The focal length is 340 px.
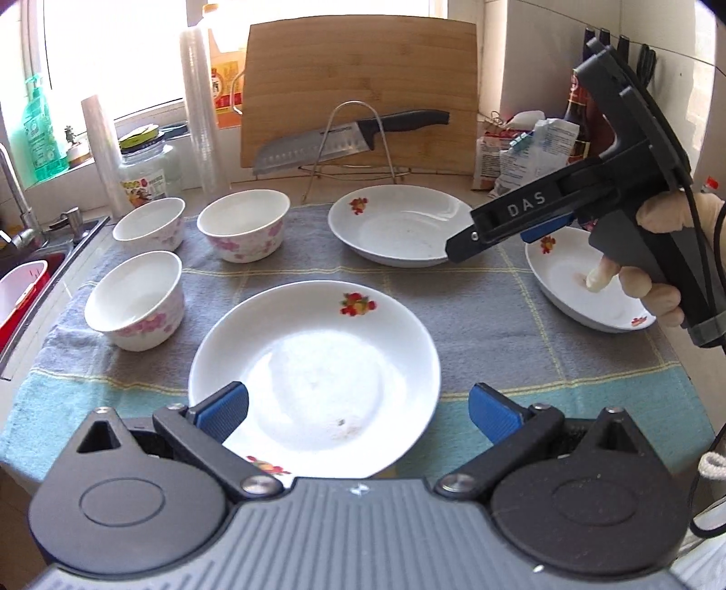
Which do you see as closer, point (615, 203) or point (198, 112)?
point (615, 203)

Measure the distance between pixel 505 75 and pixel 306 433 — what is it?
1.966 feet

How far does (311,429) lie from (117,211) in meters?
0.568

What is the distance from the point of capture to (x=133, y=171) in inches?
16.67

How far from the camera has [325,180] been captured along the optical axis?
1.771 feet

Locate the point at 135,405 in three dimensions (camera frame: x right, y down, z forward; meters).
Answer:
(-0.190, 0.085, 0.233)

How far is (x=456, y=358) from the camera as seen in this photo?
0.274 meters

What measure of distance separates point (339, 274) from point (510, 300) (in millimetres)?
180

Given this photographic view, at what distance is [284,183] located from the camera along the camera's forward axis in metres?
0.543

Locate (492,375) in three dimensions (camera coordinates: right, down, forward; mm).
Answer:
(110, 58, 261)

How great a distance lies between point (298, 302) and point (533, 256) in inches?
10.45

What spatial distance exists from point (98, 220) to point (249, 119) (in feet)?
1.195

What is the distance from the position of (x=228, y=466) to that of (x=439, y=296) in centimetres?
28.9

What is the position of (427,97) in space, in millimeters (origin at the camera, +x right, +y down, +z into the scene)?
(97, -299, 412)

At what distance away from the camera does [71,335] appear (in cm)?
28.4

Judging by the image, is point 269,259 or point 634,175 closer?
point 634,175

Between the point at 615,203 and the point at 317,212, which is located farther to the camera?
the point at 317,212

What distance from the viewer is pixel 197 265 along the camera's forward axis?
366 mm

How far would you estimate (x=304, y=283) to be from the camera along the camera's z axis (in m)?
0.295

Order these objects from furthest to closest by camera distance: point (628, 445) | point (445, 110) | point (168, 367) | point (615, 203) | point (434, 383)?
point (445, 110), point (168, 367), point (434, 383), point (615, 203), point (628, 445)

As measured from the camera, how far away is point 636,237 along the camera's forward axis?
0.150 m

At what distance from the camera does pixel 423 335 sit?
25.3 centimetres

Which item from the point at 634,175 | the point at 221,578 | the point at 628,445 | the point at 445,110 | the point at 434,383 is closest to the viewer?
the point at 221,578
